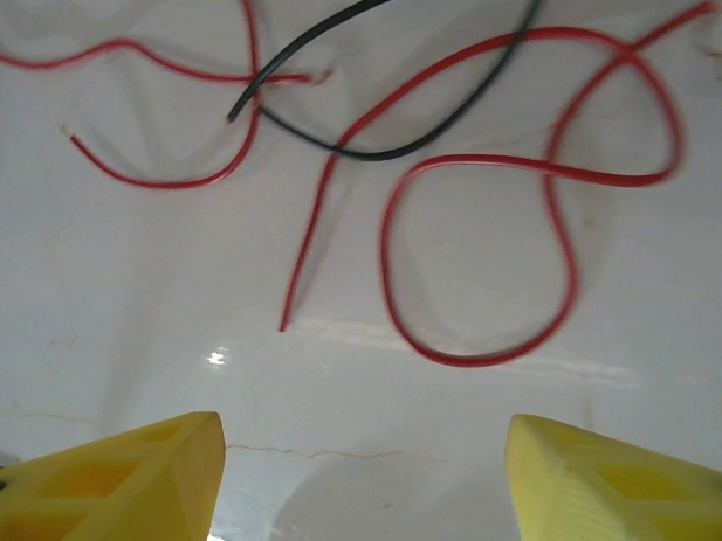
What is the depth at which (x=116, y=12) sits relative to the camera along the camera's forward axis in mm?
193

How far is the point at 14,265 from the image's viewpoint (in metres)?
0.25

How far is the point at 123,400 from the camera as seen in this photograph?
254 millimetres

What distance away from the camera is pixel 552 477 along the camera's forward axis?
0.07 metres

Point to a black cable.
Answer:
(375, 155)

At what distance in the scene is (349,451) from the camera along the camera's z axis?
212 millimetres

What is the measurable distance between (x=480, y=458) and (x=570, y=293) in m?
0.08

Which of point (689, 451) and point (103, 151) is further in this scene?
point (103, 151)

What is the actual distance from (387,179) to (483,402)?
0.10 meters

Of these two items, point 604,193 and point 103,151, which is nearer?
point 604,193

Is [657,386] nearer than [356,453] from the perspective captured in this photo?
Yes

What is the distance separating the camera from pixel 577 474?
0.07 metres

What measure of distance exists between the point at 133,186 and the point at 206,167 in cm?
4.2

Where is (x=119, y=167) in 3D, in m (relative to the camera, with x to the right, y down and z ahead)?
(-0.112, -0.048, 0.213)

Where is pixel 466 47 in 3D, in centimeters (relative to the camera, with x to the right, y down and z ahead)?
(3.5, -7.5, 15.3)

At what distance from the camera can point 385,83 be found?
0.17 m

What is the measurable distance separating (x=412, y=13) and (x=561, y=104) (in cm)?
5.9

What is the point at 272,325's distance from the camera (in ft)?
0.68
